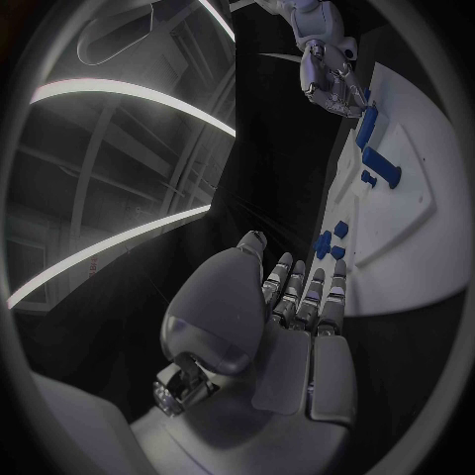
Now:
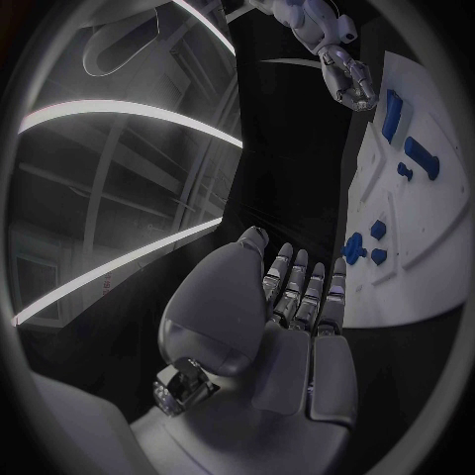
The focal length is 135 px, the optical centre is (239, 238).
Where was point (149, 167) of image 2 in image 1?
[141, 149]
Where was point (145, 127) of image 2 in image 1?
[139, 107]
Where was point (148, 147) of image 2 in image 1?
[141, 129]
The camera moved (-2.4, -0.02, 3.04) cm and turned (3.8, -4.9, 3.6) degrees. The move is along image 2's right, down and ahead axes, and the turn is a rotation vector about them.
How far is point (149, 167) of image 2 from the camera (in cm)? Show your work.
Same point in image 1: (141, 149)
Lens distortion: too large to triangulate
Estimated depth ≈ 198.8 cm
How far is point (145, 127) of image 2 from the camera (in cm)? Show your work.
Same point in image 1: (139, 107)
Lens distortion: too large to triangulate
Estimated depth ≈ 174.7 cm
